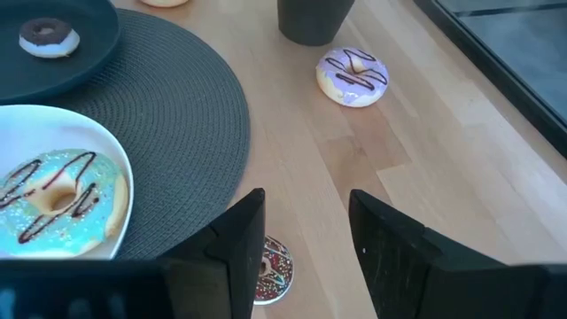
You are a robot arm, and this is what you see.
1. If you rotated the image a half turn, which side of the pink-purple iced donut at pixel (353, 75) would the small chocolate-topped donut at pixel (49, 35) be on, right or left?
right
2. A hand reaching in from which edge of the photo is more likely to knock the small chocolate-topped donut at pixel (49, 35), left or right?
left
